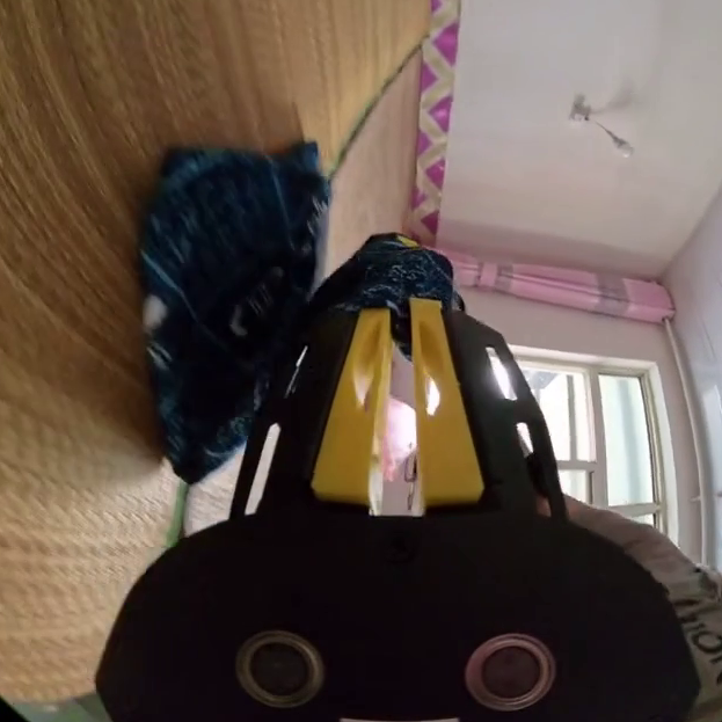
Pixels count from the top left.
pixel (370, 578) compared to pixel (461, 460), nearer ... pixel (370, 578)
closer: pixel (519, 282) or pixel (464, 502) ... pixel (464, 502)
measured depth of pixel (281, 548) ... 6 centimetres
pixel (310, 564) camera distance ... 5 centimetres
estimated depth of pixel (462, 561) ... 5 centimetres
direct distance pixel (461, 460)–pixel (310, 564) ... 4 centimetres
